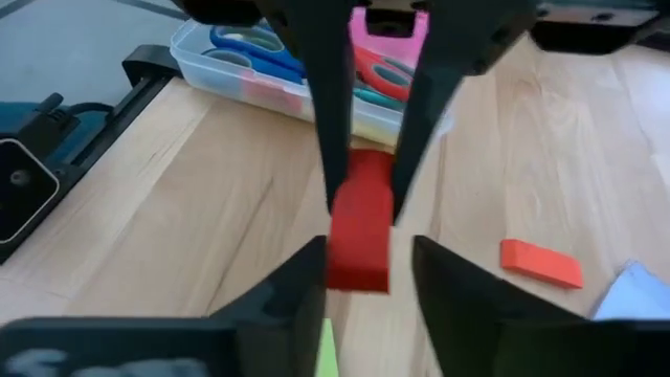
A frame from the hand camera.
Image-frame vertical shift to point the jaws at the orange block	down
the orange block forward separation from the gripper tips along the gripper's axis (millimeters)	89
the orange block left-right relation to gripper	right
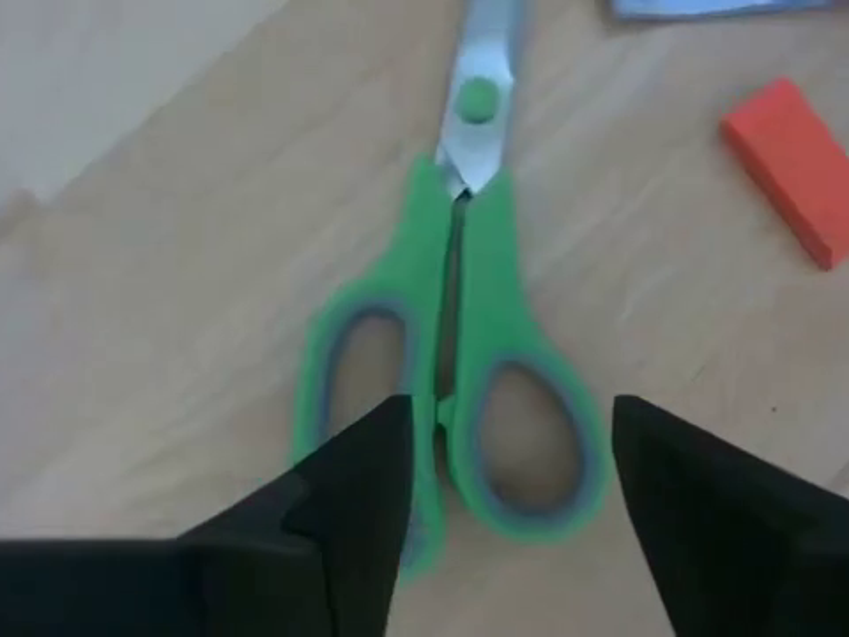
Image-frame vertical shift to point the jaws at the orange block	up
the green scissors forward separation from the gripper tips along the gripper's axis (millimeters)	31
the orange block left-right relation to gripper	right
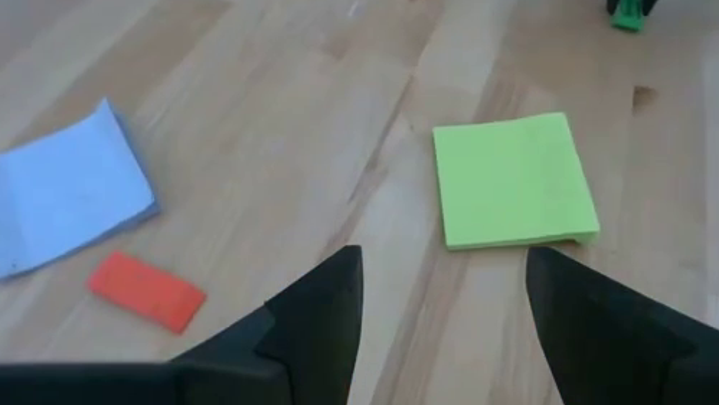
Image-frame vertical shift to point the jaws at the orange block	down
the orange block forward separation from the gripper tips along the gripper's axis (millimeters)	84
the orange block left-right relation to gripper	left
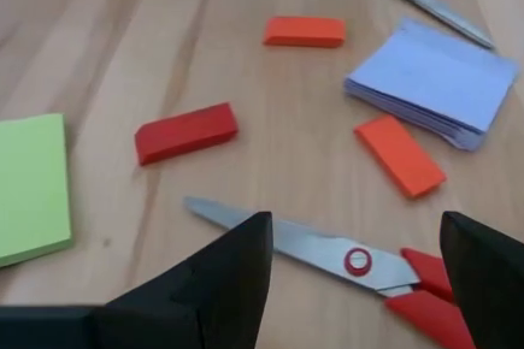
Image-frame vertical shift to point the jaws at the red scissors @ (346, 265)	down
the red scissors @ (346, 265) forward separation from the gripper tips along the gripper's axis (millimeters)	33
